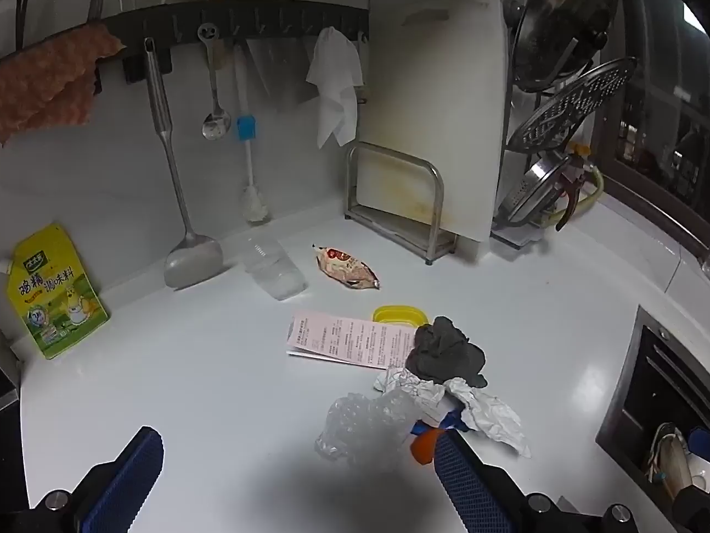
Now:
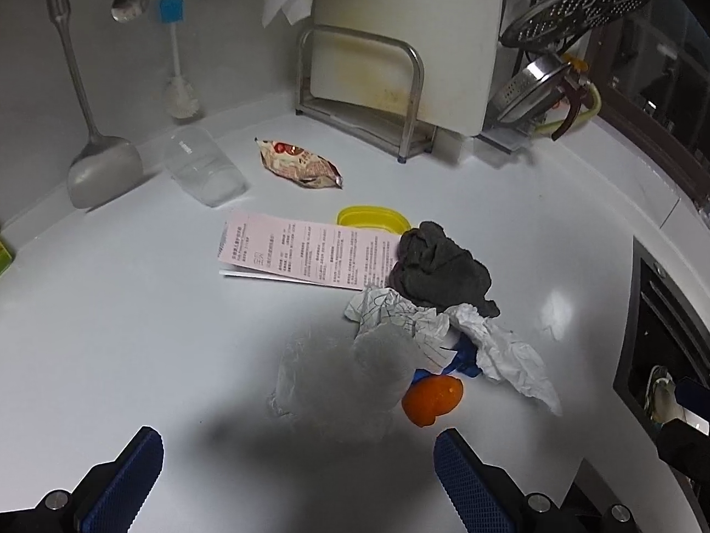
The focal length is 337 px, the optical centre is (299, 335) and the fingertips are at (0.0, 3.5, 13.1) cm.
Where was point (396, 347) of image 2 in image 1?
[403, 406]
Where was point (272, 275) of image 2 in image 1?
[324, 356]
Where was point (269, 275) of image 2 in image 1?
[322, 356]
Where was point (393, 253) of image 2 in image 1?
[412, 342]
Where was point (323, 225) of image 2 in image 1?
[362, 321]
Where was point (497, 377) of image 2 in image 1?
[476, 428]
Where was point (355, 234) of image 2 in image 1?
[385, 328]
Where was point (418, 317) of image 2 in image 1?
[420, 386]
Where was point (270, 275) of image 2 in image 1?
[323, 356]
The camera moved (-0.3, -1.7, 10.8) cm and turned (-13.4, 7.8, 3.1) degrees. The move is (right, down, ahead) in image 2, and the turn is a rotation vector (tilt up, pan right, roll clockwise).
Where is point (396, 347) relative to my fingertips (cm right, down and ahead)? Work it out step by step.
Match in image 1: (403, 406)
Lens distortion: too large to triangulate
Estimated depth ~ 18.1 cm
Right of the camera ~ 5.4 cm
Down from the camera ~ 0.7 cm
From the fingertips = (right, down, depth) - fingertips = (5.4, 0.7, 18.1) - (0.0, 3.5, 13.1) = (5.4, -2.8, 5.0) cm
Would closing now pinch that exact spot? no
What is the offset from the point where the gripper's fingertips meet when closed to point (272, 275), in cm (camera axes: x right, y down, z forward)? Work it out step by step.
Match in image 1: (324, 356)
Lens distortion: small
Without the rotation = (324, 356) rotated by (13.4, -7.8, -3.1) degrees = (277, 276)
Shift in x = 277 - 272 = 5 px, too small to triangulate
Estimated depth ~ 27.5 cm
Right of the camera = (x - centre x) * depth / focal length = (272 - 299) * 27.5 / 337 = -2.2 cm
Down from the camera = (y - centre y) * depth / focal length = (275 - 335) * 27.5 / 337 = -4.9 cm
From the fingertips = (right, down, depth) - fingertips = (-2.2, -4.9, 27.5) - (0.0, 3.5, 13.1) = (-2.2, -8.4, 14.4) cm
Would closing now pinch that exact spot? no
